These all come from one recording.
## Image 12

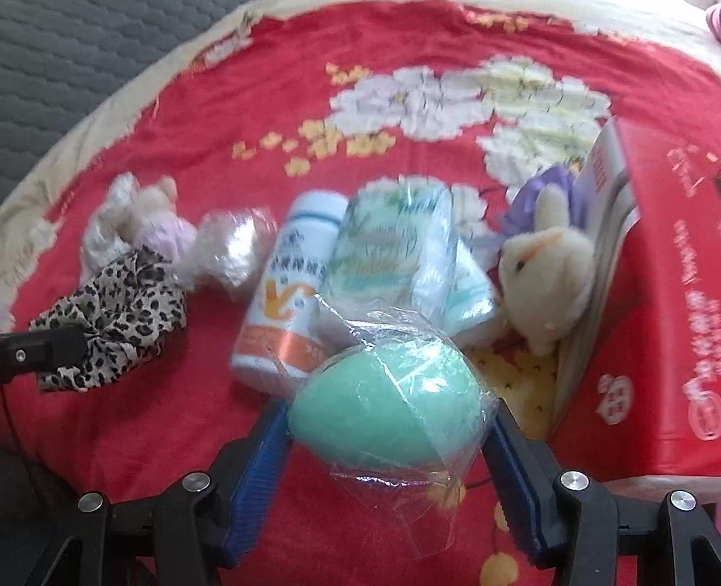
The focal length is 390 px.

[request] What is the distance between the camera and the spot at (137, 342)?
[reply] Approximately 164 millimeters
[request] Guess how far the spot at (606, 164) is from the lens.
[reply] Approximately 152 millimeters
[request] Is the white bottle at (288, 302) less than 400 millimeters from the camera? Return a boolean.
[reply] True
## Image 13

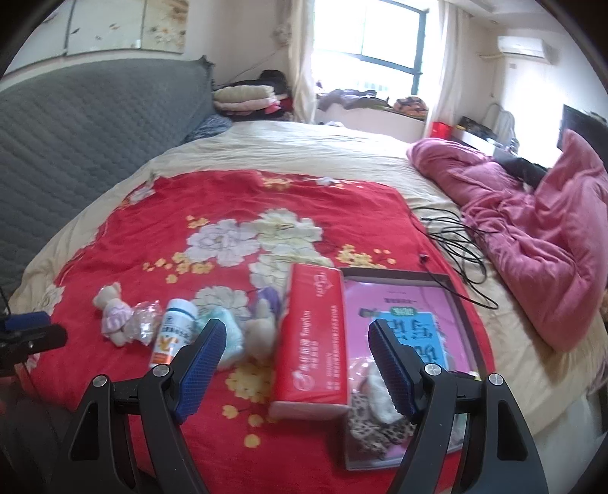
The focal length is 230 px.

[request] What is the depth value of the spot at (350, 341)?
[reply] Approximately 317 millimeters
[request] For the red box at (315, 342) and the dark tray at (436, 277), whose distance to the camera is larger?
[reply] The dark tray
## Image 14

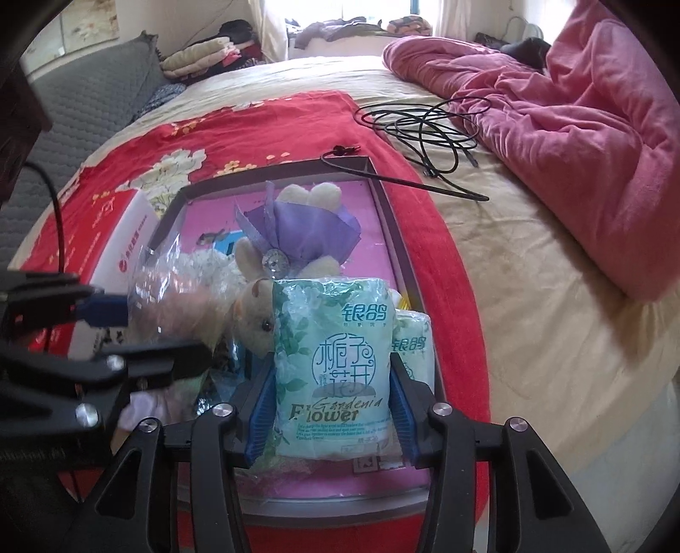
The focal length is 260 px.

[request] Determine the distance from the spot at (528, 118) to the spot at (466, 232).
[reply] Approximately 261 millimeters
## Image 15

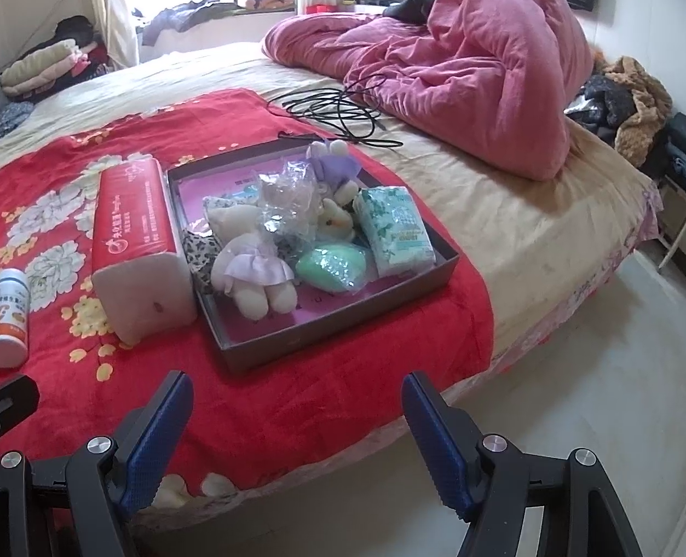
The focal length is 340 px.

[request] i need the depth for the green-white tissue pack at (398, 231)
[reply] Approximately 283 millimeters
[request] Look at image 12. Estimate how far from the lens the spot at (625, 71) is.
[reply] Approximately 358 millimeters
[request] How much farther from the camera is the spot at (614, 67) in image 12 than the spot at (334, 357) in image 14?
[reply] 267 millimeters
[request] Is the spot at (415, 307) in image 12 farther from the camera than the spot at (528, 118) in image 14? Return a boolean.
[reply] False
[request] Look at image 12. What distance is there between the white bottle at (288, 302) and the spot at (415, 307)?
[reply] Approximately 62 millimeters
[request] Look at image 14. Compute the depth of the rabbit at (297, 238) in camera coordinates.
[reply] Approximately 123 millimeters
